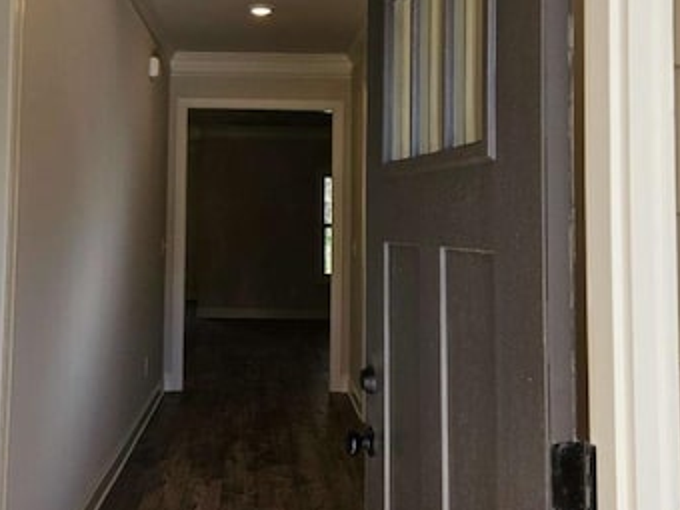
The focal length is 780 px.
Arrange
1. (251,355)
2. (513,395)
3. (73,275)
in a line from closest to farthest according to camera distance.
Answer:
(513,395) → (73,275) → (251,355)

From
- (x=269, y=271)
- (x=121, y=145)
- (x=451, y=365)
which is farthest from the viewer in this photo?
(x=269, y=271)

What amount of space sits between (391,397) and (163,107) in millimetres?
4131

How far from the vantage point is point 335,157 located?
19.3 feet

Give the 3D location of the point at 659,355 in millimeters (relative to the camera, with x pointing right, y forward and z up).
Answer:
(387, 1006, -118)

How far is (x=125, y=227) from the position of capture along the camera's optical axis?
13.2 feet

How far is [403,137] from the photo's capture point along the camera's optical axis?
5.53 ft

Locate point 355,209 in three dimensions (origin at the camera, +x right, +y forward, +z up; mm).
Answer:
(104, 5735, 345)

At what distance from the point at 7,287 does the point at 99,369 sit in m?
1.44

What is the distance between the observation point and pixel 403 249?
1.66 m

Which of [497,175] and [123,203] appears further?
[123,203]

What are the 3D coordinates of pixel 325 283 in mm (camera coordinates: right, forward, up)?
(-215, 10555, -357)

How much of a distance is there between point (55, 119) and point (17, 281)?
2.12 ft

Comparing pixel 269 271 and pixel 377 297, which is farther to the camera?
pixel 269 271

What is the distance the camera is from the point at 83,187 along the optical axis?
3050 millimetres

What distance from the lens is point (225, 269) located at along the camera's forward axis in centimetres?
1052

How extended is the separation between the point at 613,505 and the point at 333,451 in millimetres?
3673

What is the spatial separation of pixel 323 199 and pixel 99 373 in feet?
23.1

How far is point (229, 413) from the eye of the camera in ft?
17.8

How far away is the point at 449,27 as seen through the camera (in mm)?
1440

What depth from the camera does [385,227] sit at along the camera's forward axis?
5.83 feet

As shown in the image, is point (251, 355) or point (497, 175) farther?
point (251, 355)

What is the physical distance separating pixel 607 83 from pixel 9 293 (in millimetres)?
1741
